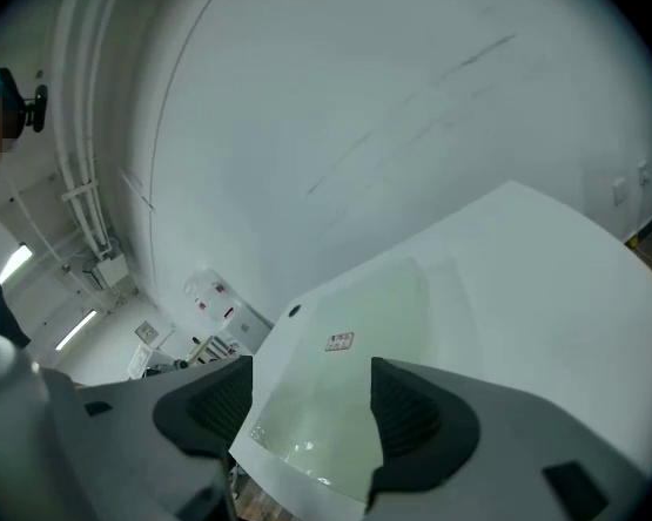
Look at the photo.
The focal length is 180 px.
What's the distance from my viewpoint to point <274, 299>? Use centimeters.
Close to 122.6 cm.
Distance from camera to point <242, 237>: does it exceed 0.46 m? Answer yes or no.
yes
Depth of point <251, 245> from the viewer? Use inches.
Maybe 39.1 in.
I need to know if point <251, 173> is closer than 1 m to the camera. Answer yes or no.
yes
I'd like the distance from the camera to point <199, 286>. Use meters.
Roughly 1.209 m.
